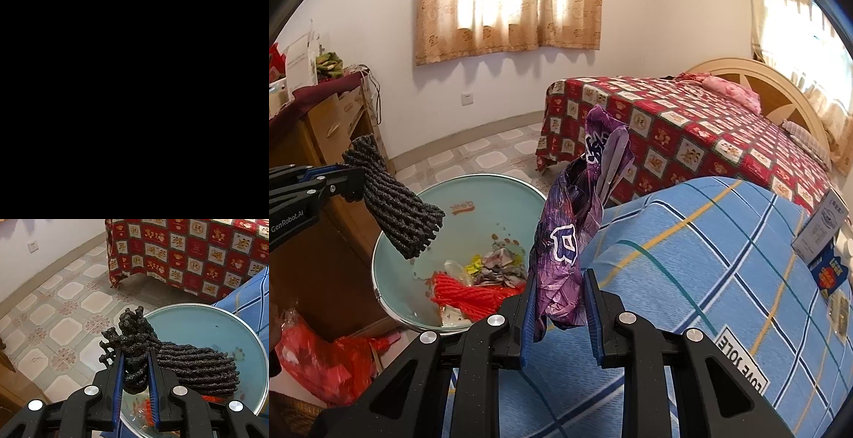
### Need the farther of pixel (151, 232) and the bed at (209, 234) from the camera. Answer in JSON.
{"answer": "pixel (151, 232)"}

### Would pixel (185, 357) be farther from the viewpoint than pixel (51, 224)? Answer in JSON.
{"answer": false}

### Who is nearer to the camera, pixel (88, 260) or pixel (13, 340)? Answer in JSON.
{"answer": "pixel (13, 340)"}

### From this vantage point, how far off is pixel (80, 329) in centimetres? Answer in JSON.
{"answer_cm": 111.0}

